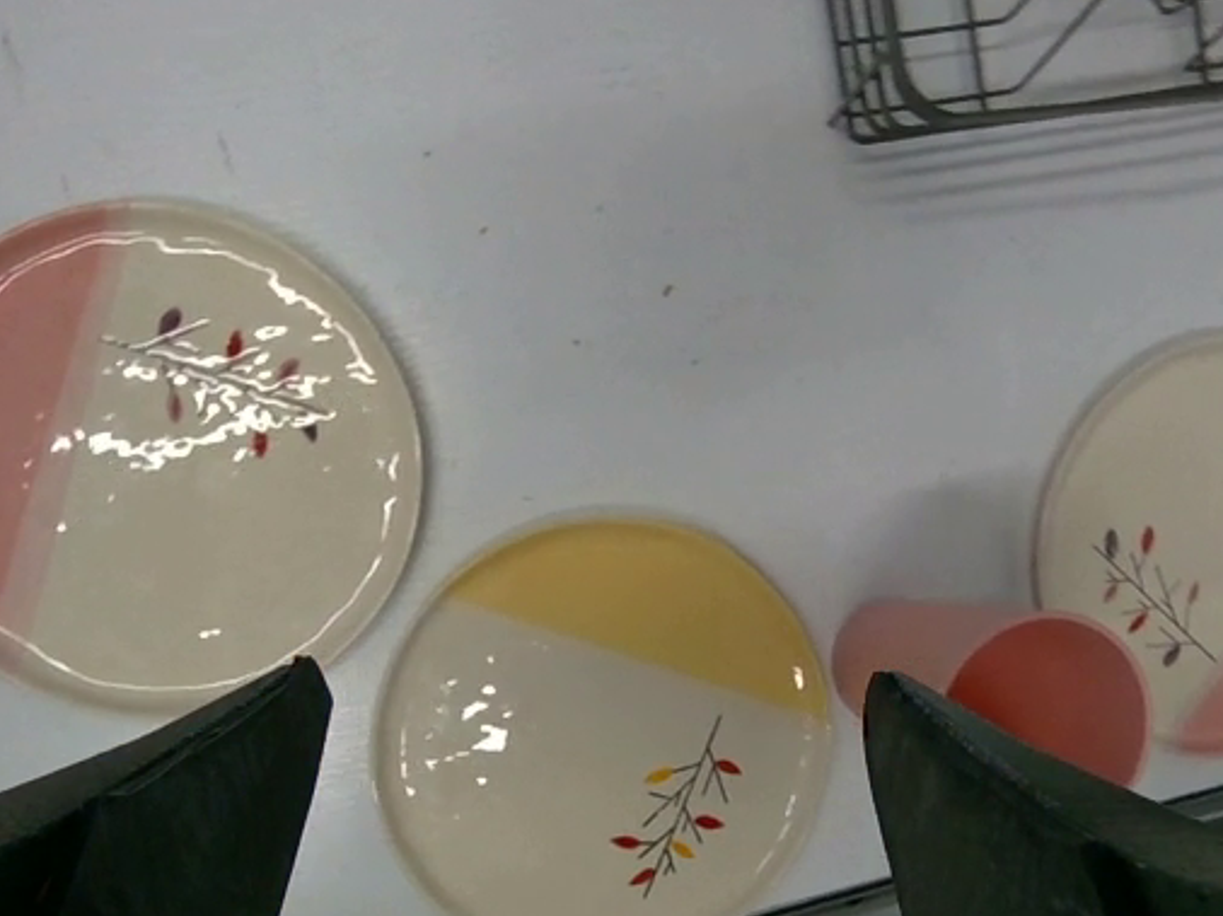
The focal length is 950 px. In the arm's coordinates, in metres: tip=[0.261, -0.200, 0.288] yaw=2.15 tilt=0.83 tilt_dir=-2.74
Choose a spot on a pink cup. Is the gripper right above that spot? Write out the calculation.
Pink cup: at (1050, 675)
Spot straight below the gripper: (500, 568)
Offset right in the picture ≈ 0.212 m
Offset up in the picture ≈ -0.036 m
Picture right, in the arm's axes = (cos(yaw), sin(yaw)) = (cos(2.15), sin(2.15)) = (-0.547, 0.837)
Picture up, in the arm's axes = (-sin(yaw), cos(yaw)) = (-0.837, -0.547)
Move = offset right × picture right + offset up × picture up = 0.212 × (-0.547, 0.837) + (-0.036) × (-0.837, -0.547) = (-0.086, 0.197) m
Goal = tip + move = (0.261, -0.200) + (-0.086, 0.197) = (0.175, -0.003) m
Length of the move = √((-0.086)² + 0.197²) = 0.215 m
Lined up (within 0.02 m)? 0.215 ≥ 0.02, so no
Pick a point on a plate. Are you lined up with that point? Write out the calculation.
Plate: at (603, 726)
Spot straight below the gripper: (500, 568)
Offset right in the picture ≈ 0.047 m
Offset up in the picture ≈ -0.073 m
Picture right, in the arm's axes = (cos(yaw), sin(yaw)) = (cos(2.15), sin(2.15)) = (-0.547, 0.837)
Picture up, in the arm's axes = (-sin(yaw), cos(yaw)) = (-0.837, -0.547)
Move = offset right × picture right + offset up × picture up = 0.047 × (-0.547, 0.837) + (-0.073) × (-0.837, -0.547) = (0.035, 0.079) m
Goal = tip + move = (0.261, -0.200) + (0.035, 0.079) = (0.296, -0.121) m
Length of the move = √(0.035² + 0.079²) = 0.086 m
Lined up (within 0.02 m)? 0.086 ≥ 0.02, so no
